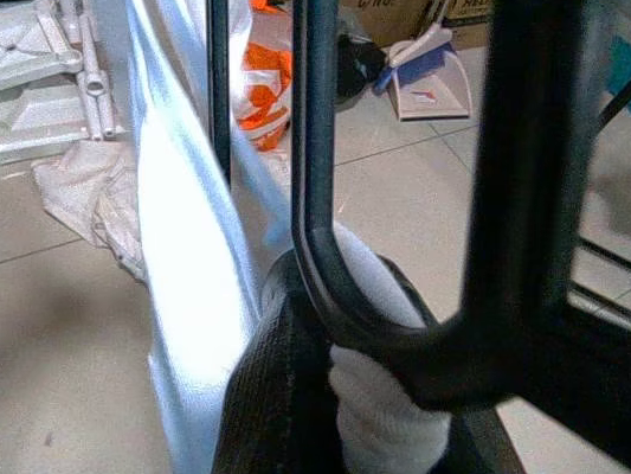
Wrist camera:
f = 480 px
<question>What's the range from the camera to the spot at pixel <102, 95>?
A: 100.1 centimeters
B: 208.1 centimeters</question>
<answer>A</answer>
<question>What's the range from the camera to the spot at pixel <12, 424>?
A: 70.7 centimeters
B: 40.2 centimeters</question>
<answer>A</answer>
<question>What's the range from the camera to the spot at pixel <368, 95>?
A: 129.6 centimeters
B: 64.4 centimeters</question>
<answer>A</answer>
